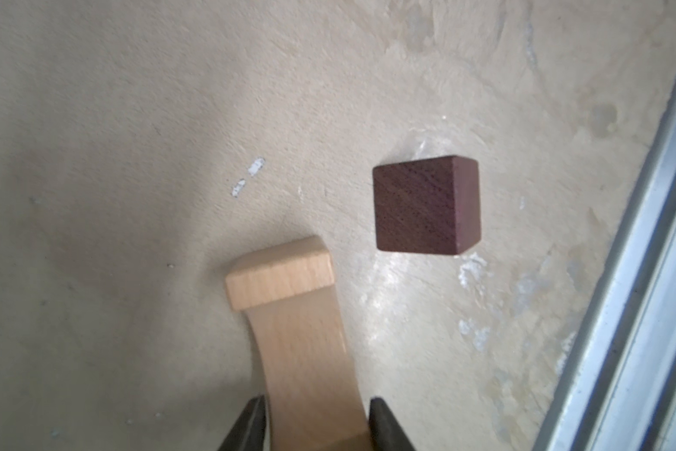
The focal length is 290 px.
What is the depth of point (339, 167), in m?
0.107
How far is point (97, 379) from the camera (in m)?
0.105
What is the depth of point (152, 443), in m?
0.108
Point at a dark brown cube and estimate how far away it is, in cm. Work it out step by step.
Pixel: (425, 205)
Edges: (424, 159), (430, 253)
Apparent span = √((430 - 424)² + (253 - 159)²) = 94 px
Real span ≈ 2.9 cm
Depth = focal length · real span / apparent span = 290 · 2.9 / 94 = 8.9 cm
